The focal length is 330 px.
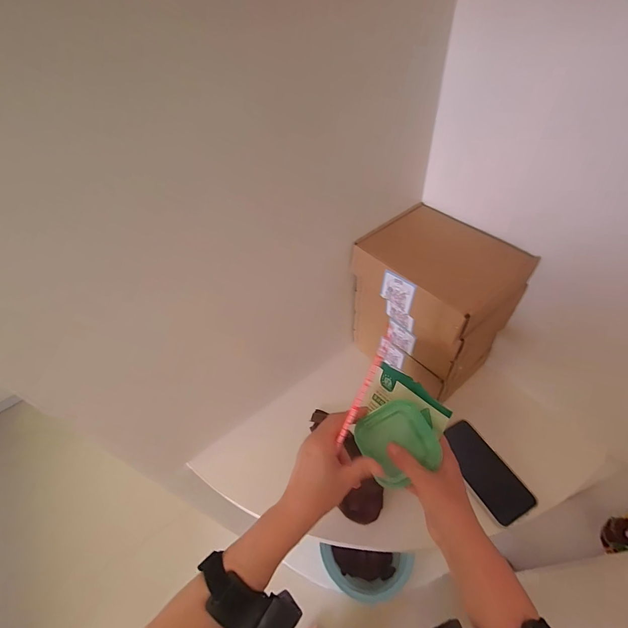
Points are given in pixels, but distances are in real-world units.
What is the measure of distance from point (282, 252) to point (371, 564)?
105.6cm

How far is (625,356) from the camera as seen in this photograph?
496 millimetres

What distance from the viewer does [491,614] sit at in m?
0.293

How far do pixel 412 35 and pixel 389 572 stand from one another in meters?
1.350

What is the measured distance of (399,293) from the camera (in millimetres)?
466

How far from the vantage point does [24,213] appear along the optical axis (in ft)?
1.480

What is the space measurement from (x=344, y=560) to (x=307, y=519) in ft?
3.201

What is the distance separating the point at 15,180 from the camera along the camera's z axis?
42.1 centimetres

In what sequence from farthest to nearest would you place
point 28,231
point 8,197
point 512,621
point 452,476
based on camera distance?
point 28,231, point 8,197, point 452,476, point 512,621

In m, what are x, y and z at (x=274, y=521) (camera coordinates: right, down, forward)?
(-0.043, 0.223, 0.360)

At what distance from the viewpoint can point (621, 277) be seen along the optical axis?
503mm

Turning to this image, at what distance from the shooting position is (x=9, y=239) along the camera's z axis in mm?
434

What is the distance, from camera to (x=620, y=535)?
1.725 ft

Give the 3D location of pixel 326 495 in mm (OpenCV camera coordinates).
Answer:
(13, 197, 362)

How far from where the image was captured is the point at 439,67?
0.443 metres

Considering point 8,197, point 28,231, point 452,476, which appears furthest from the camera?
point 28,231

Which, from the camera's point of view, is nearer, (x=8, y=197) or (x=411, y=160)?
(x=8, y=197)

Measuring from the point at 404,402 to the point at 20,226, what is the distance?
55.8 cm

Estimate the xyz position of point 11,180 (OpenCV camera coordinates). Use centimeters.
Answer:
(-37.4, -16.4, 41.3)

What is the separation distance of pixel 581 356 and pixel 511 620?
42.1cm

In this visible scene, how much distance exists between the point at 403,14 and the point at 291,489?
0.589 m

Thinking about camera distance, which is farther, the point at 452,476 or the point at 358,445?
the point at 358,445
